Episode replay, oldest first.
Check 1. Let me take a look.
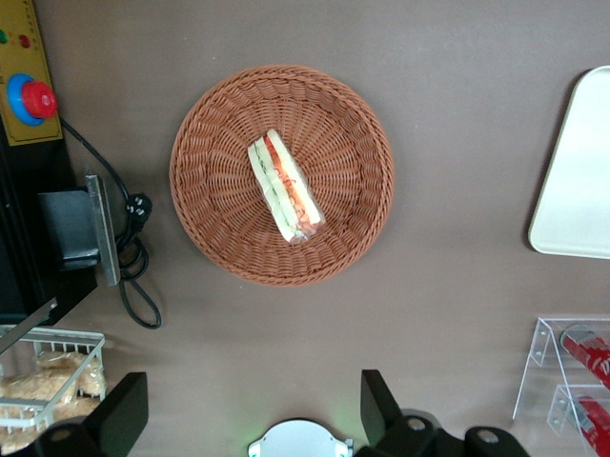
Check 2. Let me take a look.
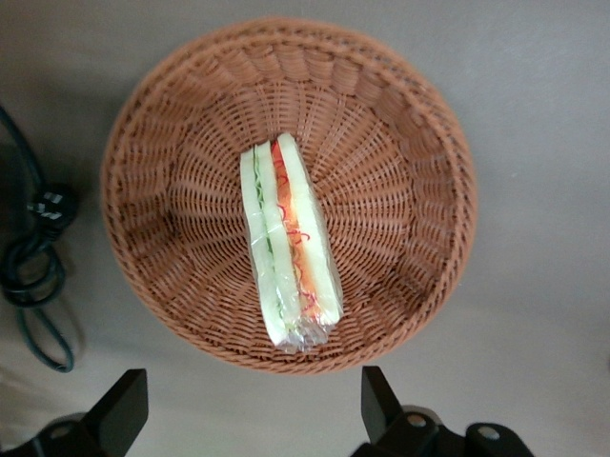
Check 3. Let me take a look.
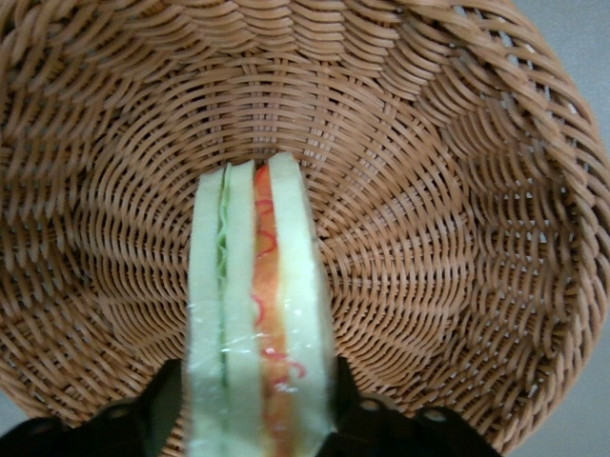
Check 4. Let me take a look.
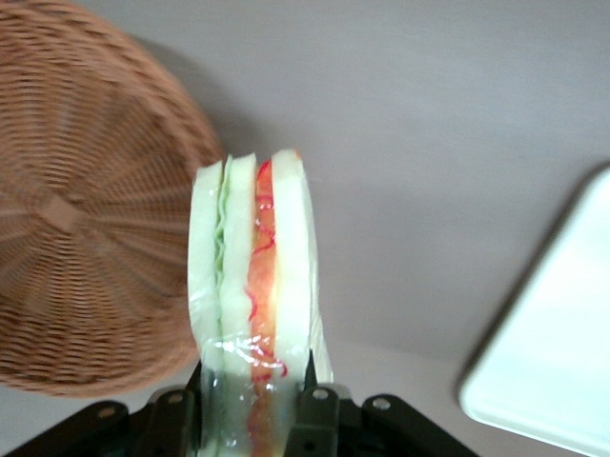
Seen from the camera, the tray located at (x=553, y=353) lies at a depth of 13.0 in.
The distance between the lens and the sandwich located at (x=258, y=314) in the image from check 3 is 4.9 in.
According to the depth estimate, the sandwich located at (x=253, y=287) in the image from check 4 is 5.1 in from the camera.
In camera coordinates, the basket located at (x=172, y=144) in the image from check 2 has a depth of 12.1 in.
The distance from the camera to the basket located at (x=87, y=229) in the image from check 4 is 11.6 in.
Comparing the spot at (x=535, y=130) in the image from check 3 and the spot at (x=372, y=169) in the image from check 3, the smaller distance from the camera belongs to the spot at (x=535, y=130) in the image from check 3.
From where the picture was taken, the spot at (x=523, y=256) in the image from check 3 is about 6.6 in away.
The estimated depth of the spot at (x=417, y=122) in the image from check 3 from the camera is 6.4 in.
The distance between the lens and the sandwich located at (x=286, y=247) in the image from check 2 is 9.9 in.
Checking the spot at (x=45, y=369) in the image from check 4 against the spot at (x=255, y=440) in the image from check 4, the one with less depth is the spot at (x=255, y=440) in the image from check 4.
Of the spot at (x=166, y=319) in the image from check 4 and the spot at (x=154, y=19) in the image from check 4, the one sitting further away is the spot at (x=166, y=319) in the image from check 4.
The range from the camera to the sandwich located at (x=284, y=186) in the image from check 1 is 17.5 in.
